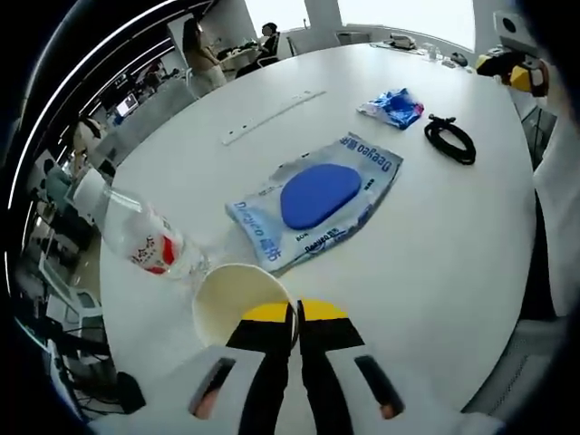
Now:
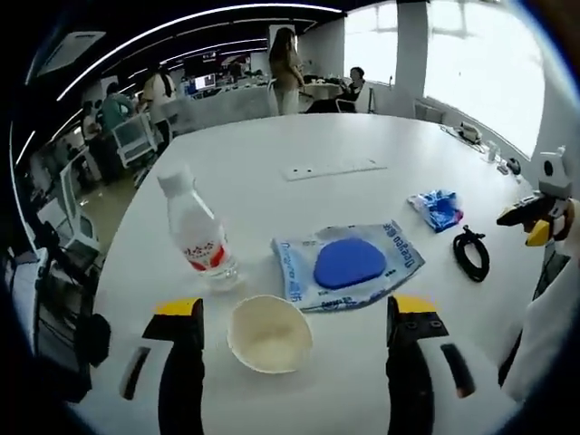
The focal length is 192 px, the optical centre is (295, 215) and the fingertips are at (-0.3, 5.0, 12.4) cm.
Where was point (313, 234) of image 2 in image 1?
[267, 180]
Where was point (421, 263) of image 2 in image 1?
[399, 161]
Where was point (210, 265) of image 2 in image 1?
[166, 262]
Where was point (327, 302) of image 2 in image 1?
[311, 244]
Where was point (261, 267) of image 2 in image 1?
[229, 241]
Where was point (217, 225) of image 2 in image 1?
[146, 214]
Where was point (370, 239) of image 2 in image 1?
[331, 160]
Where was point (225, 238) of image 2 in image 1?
[165, 226]
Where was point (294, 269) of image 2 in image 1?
[260, 225]
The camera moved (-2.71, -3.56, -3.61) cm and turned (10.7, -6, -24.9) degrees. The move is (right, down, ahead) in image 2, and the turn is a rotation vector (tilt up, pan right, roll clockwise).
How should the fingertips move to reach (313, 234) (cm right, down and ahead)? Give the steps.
Same point in image 1: (267, 180)
Lens distortion: small
With the camera's turn undone = (267, 180) rotated by (-10.7, 6, 24.9) degrees = (296, 211)
Shift in y = 211 - 234 = -23 px
Pixels from centre = 211 - 215 = -4 px
Depth = (focal length * move down - pixels from centre * move ahead) / shift = (192 * (-3.56) - (-4) * (-3.61)) / (-23) = (-683.52 - 14.44) / (-23) = -697.96 / (-23) = 30.3 cm
Right of the camera = (x - centre x) * depth / focal length = (313 - 295) * 30.3 / 192 = 2.8 cm
Down from the camera = (y - centre y) * depth / focal length = (234 - 215) * 30.3 / 192 = 3.0 cm
Offset = (right, down, depth) - fingertips = (2.8, 3.0, 30.3) - (-0.3, 5.0, 12.4) = (3.1, -2.0, 17.9) cm
If I closed now, would that point be between the fingertips? no
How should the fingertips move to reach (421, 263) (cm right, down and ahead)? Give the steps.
Same point in image 1: (399, 161)
Lens distortion: too large to triangulate
Depth ~ 23.7 cm
Right of the camera ~ 19.1 cm
Down from the camera ~ 7.3 cm
Offset = (right, down, depth) - fingertips = (19.1, 7.3, 23.7) - (-0.3, 5.0, 12.4) = (19.4, 2.3, 11.3) cm
If I closed now, would that point be between the fingertips? no
